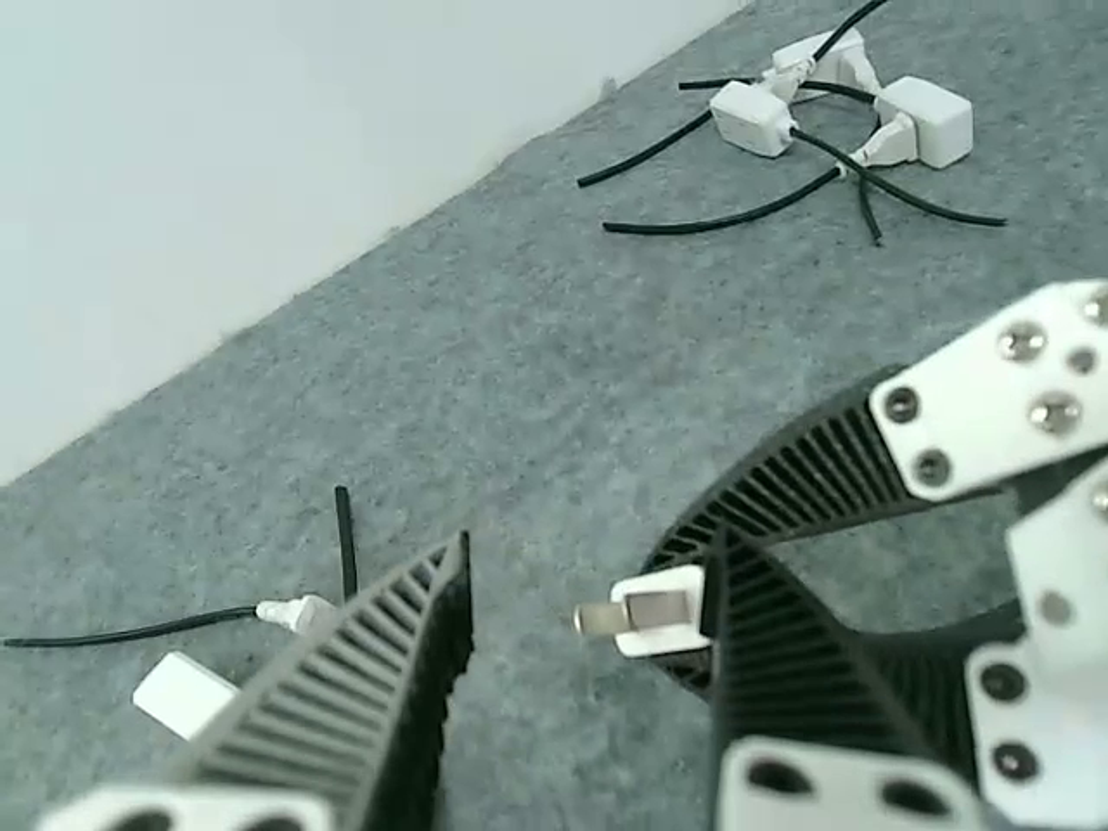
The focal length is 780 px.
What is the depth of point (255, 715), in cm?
8.3
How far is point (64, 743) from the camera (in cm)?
29.4
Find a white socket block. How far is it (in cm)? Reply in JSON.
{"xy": [940, 113], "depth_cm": 37.4}
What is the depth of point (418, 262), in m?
0.473
